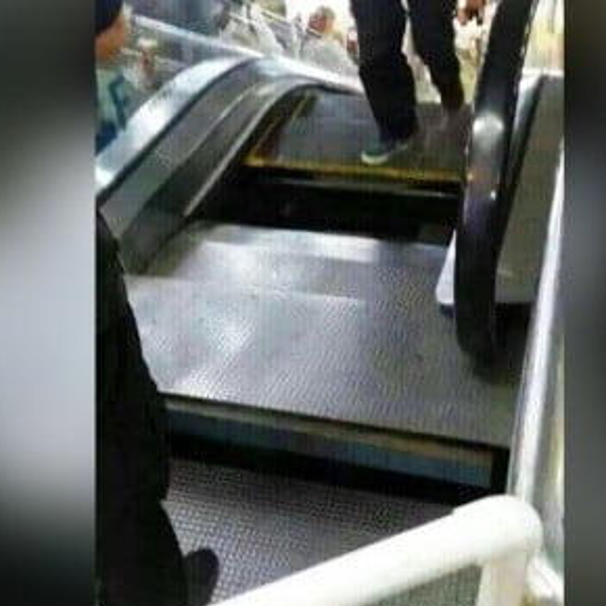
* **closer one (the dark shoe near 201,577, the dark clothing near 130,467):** dark clothing
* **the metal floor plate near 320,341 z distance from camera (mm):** 4811
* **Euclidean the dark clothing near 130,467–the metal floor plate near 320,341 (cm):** 209.2
